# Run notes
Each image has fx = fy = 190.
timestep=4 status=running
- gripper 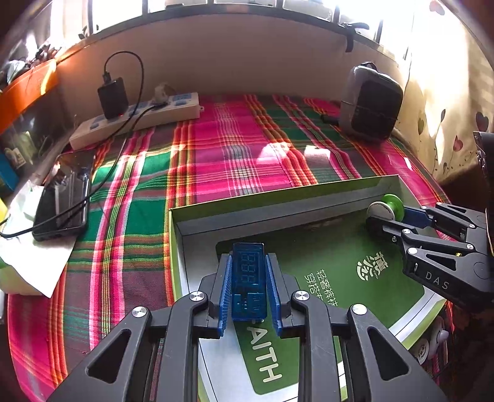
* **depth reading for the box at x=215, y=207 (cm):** 13.1
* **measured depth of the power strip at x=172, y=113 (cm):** 25.5
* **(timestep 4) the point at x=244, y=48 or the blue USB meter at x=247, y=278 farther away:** point at x=244, y=48
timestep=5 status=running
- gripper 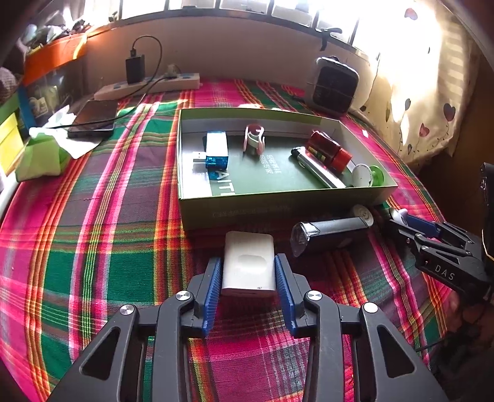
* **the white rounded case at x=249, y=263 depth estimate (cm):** 10.9
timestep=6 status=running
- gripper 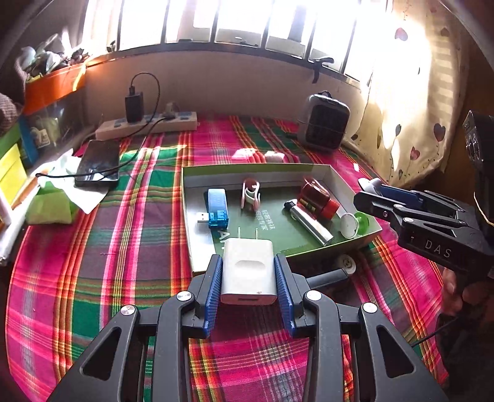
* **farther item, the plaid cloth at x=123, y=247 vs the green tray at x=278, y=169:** green tray
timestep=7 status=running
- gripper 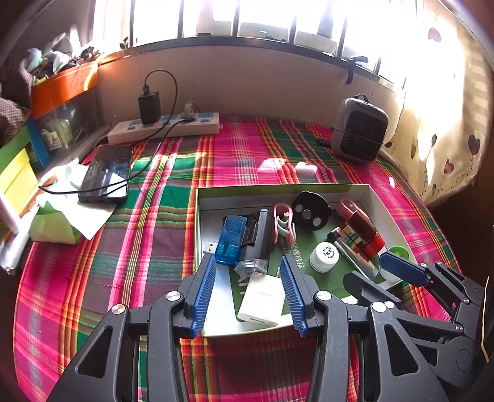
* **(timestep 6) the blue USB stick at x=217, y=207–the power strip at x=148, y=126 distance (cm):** 29.6
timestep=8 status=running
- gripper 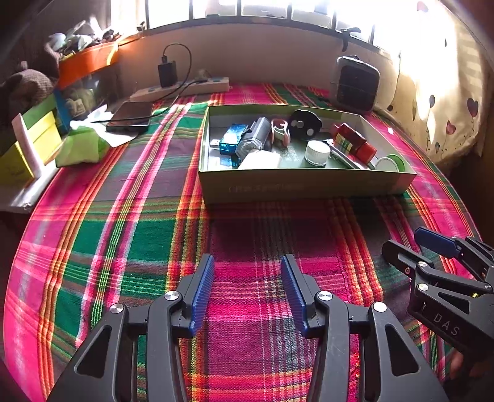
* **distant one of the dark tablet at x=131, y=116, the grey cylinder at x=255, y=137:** dark tablet
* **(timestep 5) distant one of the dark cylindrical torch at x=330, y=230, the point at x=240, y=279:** dark cylindrical torch at x=330, y=230
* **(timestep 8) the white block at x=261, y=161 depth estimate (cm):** 16.4
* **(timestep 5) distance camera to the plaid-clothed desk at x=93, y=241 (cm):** 11.5
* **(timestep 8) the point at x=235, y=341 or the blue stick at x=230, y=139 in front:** point at x=235, y=341
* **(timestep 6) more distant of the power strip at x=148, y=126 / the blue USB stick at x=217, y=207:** power strip
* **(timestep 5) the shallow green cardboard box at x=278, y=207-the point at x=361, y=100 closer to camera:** shallow green cardboard box at x=278, y=207
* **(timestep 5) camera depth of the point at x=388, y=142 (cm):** 46.3
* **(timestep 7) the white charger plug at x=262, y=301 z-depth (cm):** 13.5
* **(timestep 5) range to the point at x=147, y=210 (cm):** 14.3
